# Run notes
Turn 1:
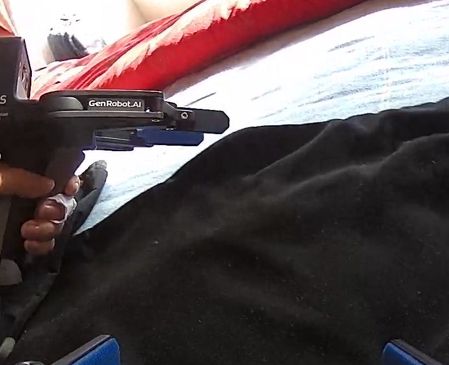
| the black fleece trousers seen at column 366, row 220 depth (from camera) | 19.9cm. |
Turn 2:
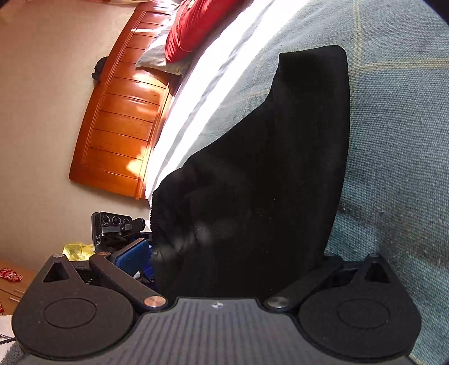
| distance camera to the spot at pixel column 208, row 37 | 70.0cm. |
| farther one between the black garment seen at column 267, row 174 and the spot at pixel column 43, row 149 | The spot at pixel column 43, row 149. |
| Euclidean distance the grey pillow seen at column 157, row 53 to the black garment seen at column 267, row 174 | 132.0cm. |
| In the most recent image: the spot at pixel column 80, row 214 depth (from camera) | 124.6cm. |
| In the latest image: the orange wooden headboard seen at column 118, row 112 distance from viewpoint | 116.5cm. |
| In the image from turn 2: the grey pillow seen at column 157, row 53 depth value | 105.7cm. |
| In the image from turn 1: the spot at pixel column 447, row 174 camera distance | 18.8cm. |
